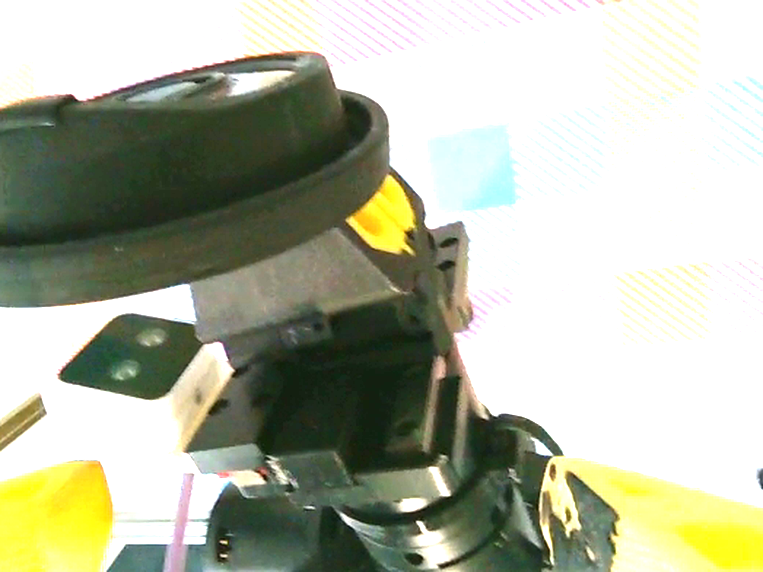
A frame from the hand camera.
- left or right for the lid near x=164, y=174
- left
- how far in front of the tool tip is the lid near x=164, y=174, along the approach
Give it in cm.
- 1.3 centimeters
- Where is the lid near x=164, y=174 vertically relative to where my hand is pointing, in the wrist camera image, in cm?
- up 4.8 centimeters
